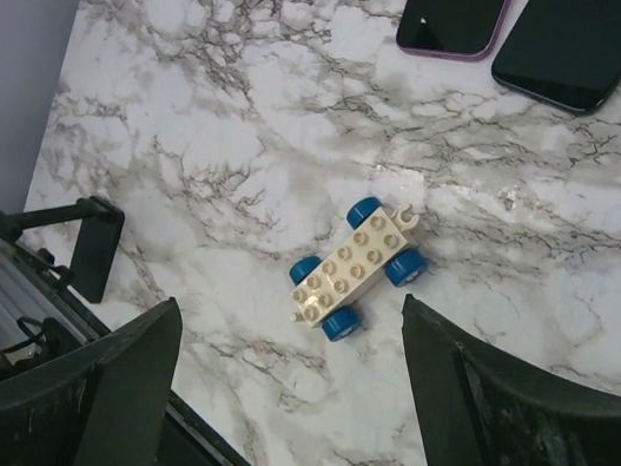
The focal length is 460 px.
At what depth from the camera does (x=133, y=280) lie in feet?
1.63

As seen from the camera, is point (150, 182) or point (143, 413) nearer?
point (143, 413)

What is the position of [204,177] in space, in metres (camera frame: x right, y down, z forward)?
(-0.102, -0.053, 0.447)

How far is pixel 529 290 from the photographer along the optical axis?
0.906ft

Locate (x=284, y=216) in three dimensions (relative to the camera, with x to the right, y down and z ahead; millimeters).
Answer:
(-22, -14, 388)

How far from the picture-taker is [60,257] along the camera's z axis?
23.19 inches

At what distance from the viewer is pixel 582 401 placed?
6.7 cm

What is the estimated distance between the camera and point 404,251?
0.992 ft

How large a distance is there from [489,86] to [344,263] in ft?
0.49

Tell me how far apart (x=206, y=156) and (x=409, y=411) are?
0.29m

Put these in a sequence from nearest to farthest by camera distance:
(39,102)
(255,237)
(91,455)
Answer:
(91,455) < (255,237) < (39,102)

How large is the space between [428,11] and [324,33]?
92 mm

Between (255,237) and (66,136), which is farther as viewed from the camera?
(66,136)

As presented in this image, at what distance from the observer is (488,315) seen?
0.29 metres

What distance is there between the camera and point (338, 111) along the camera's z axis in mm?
367

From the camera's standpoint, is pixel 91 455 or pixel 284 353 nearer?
pixel 91 455

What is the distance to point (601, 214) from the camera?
0.26 m

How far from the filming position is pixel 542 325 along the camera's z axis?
270 mm

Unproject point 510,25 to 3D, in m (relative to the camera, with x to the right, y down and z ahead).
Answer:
(0.128, -0.132, 0.298)

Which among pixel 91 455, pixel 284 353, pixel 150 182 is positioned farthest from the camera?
pixel 150 182

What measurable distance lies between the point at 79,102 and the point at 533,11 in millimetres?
533

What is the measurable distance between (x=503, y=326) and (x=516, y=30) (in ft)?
0.60

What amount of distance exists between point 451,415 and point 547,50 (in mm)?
258
